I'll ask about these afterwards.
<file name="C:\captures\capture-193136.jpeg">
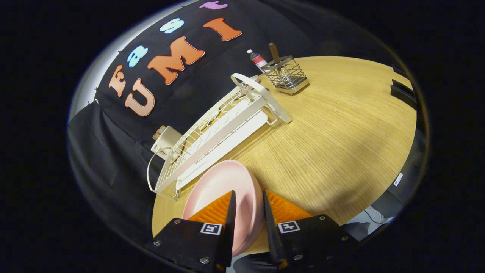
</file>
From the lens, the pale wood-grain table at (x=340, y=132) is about 137 mm away.
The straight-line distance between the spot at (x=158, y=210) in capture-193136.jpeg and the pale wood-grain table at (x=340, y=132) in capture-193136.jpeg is 690 mm.
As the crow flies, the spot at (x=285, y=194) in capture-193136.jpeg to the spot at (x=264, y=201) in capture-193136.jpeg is 38 mm.
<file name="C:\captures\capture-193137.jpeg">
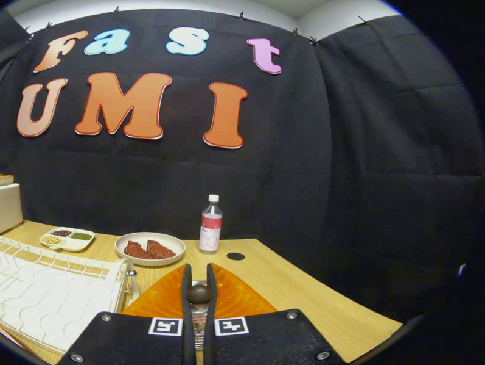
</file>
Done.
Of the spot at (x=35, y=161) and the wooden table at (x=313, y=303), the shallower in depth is the wooden table at (x=313, y=303).
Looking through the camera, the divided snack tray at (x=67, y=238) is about 362 mm away.
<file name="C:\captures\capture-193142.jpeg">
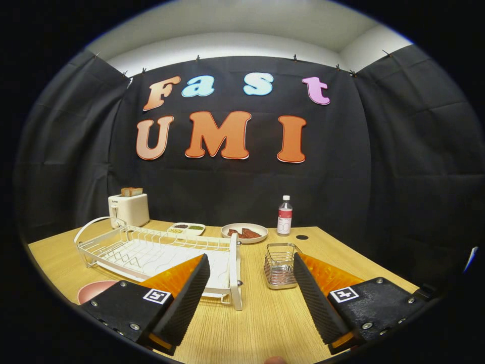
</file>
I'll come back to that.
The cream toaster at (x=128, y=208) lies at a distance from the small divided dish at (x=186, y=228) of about 269 mm.
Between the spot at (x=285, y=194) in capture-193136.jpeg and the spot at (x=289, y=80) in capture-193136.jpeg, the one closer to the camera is the spot at (x=285, y=194) in capture-193136.jpeg.
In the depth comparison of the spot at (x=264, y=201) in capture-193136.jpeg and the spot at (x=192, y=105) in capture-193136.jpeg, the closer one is the spot at (x=264, y=201) in capture-193136.jpeg.
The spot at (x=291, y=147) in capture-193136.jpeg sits 187 mm from the camera.
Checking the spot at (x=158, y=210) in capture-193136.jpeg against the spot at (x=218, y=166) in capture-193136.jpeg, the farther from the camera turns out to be the spot at (x=158, y=210) in capture-193136.jpeg.
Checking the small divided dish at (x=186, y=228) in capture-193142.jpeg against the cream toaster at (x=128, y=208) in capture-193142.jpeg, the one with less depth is the cream toaster.
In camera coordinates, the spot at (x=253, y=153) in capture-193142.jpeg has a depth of 855 mm.
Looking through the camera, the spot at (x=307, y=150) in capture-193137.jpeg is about 853 mm away.
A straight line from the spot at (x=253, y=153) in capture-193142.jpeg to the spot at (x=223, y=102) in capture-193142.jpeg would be 406 mm long.
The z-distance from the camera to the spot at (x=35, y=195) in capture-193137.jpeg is 455 mm.
